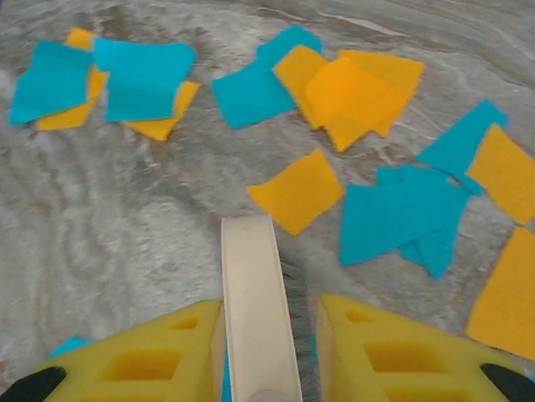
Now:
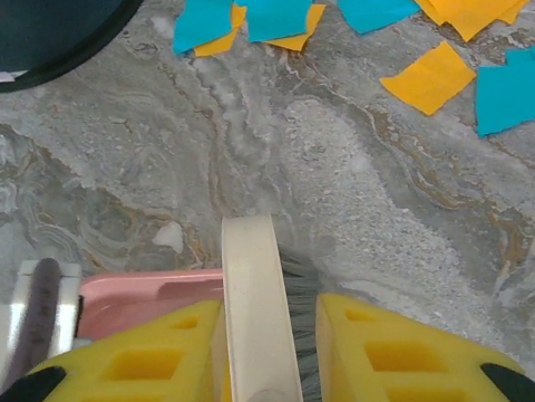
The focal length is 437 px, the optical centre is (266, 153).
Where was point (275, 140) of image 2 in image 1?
[123, 250]
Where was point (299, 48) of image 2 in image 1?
[162, 136]
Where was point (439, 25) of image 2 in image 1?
[315, 127]
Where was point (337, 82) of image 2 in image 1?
[201, 183]
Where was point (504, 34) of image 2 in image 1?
[376, 146]
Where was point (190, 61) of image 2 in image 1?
[30, 135]
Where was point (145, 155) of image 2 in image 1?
out of view
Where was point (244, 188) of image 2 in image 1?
[79, 311]
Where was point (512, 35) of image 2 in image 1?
[383, 149]
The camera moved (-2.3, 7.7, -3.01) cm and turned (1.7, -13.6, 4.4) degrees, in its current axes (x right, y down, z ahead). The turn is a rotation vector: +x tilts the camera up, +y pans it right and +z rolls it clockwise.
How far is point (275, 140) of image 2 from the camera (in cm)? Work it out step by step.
In image 1: (123, 250)
Lens distortion: small
Without the rotation = (123, 250) rotated by (-1.7, 13.6, -4.4) degrees = (239, 265)
Shift in y = 265 - 140 = 125 px
Pixels from centre = 265 - 153 = 112 px
Depth = (focal length · move down - pixels from centre · move ahead) / shift = (437 · 7.7 - 112 · (-3.01)) / 125 = (3364.9 - (-337.12)) / 125 = 3702.02 / 125 = 29.6 cm
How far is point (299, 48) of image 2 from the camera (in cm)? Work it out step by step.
In image 1: (162, 136)
Lens distortion: small
Without the rotation = (162, 136) rotated by (-1.7, 13.6, -4.4) degrees = (267, 153)
Shift in y = 153 - 48 = 105 px
Pixels from centre = 153 - 153 = 0 px
Depth = (focal length · move down - pixels from centre · move ahead) / shift = (437 · 7.7 - 0 · (-3.01)) / 105 = (3364.9 - 0) / 105 = 3364.9 / 105 = 32.0 cm
